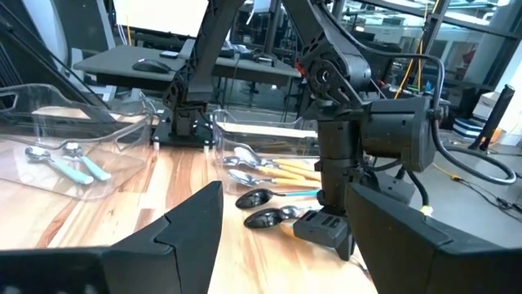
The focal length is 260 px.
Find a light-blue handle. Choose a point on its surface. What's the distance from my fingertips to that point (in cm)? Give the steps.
Where the fingertips would meet: at (291, 191), depth ≈ 10.9 cm
Light-blue handle: at (99, 172), depth ≈ 42.3 cm
Ahead = object depth - fingertip depth = 42.3 - 10.9 = 31.4 cm
Right of the fingertips ≈ -28.1 cm
Down from the fingertips ≈ 2.4 cm
Total distance = √(ahead² + right² + down²) = √(31.4² + (-28.1)² + 2.4²) = 42.2 cm
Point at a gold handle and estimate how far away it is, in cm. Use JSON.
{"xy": [274, 172], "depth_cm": 54.5}
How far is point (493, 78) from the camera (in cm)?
433.0
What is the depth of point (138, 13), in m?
2.604
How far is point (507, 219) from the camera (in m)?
2.336
